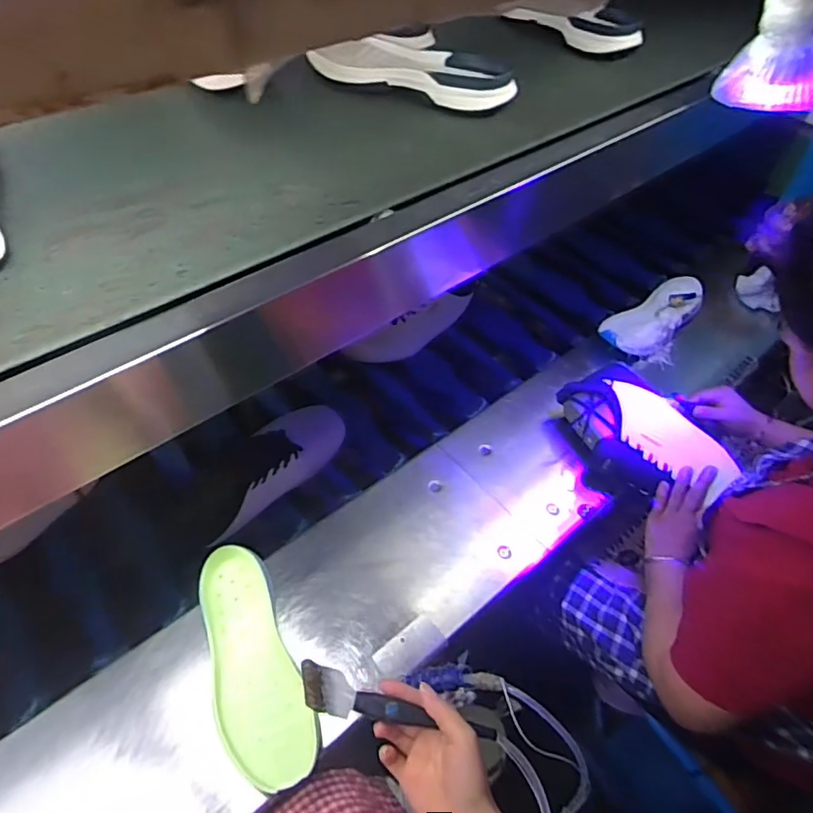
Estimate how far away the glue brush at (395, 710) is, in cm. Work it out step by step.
Opposite edges: (301, 669), (495, 740)
Actual span across the line of sight ≈ 17.5 cm
Apparent span = √((495 - 301)² + (740 - 669)²) = 207 px
Focal length ≈ 570 px
Depth = focal length · actual span / apparent span = 570 · 17.5 / 207 = 48.2 cm
